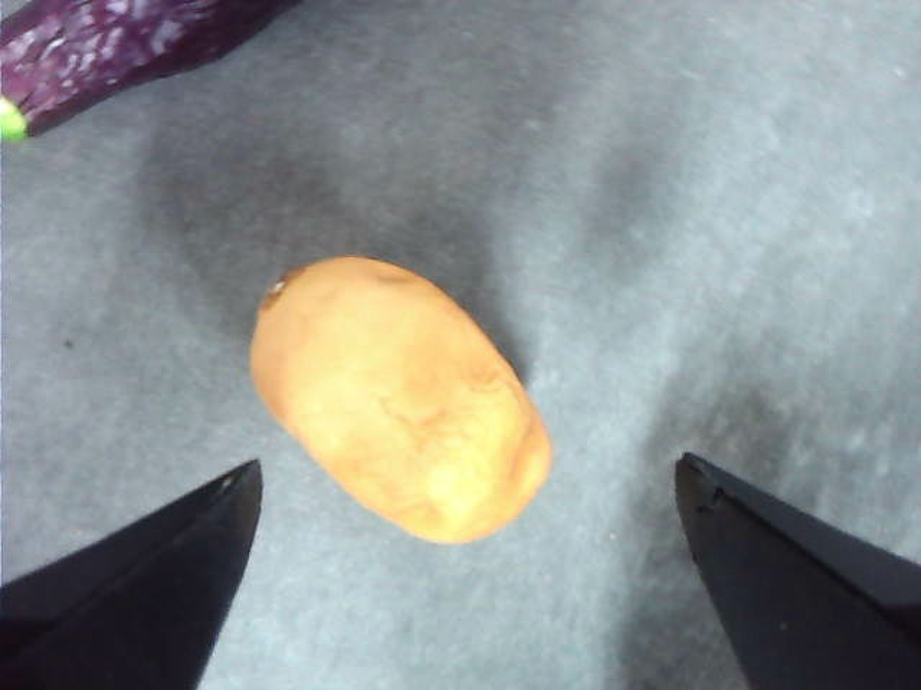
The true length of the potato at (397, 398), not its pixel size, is 9.1 centimetres.
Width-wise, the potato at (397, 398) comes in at 5.5 centimetres.
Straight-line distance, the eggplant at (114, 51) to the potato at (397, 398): 10.4 centimetres.
